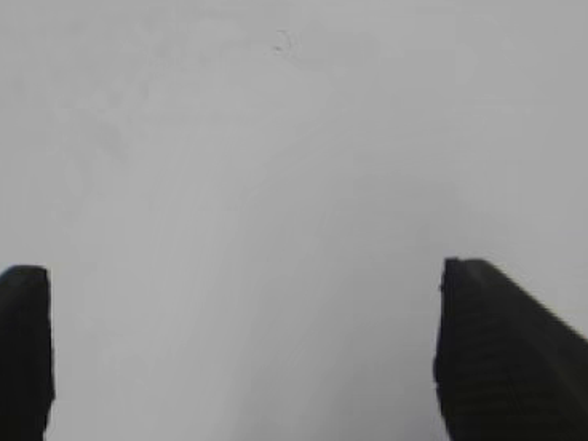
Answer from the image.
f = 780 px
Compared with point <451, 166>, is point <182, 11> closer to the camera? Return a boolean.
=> False
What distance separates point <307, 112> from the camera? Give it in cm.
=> 43.9 centimetres.
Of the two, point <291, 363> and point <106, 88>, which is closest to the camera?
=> Point <291, 363>.
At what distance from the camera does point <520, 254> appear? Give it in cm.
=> 39.0 centimetres.
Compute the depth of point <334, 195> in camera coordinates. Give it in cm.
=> 40.9 centimetres.
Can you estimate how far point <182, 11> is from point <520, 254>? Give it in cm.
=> 25.1 centimetres.
